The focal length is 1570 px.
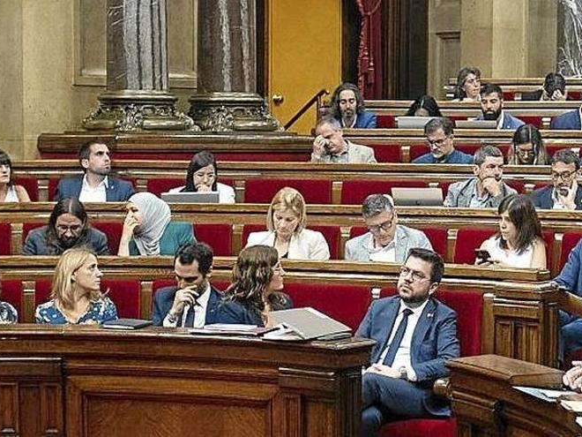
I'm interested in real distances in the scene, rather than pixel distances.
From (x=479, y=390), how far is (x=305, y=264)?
2.17 metres

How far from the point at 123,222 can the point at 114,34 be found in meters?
2.98

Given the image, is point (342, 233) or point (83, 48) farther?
point (83, 48)

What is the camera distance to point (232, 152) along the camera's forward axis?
432 inches

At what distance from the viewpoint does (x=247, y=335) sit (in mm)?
5184

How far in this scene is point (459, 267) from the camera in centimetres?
631

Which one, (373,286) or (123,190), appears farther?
(123,190)

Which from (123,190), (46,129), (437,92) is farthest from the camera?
(437,92)

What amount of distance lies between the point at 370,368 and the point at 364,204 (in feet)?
5.42

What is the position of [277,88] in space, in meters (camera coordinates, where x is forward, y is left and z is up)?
(17.98, 0.16, 1.48)

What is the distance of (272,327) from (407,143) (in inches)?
238

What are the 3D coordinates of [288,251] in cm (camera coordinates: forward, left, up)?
(758, 1, -16)

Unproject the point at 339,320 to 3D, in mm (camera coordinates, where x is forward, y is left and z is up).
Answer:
(6531, -199, -421)

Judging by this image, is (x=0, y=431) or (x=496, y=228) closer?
(x=0, y=431)

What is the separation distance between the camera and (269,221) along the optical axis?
7.71 meters

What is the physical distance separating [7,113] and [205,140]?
1.56 metres

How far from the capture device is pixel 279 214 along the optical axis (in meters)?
7.62

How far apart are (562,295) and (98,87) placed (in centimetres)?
634

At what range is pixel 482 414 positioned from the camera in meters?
4.54

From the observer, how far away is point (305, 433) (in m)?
5.08

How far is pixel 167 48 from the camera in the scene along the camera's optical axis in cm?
1239

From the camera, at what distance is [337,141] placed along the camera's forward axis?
10.2m

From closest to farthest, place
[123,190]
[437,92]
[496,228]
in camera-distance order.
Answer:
[496,228] → [123,190] → [437,92]
